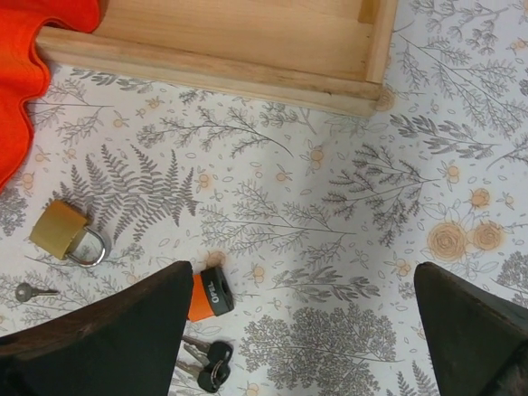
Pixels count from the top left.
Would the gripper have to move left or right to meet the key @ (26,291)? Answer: left
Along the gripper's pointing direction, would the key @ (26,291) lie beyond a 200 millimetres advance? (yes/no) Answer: no
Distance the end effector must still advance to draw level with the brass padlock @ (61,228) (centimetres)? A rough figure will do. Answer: about 15 centimetres
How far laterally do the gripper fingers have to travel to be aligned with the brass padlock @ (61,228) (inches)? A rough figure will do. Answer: left by 9 inches
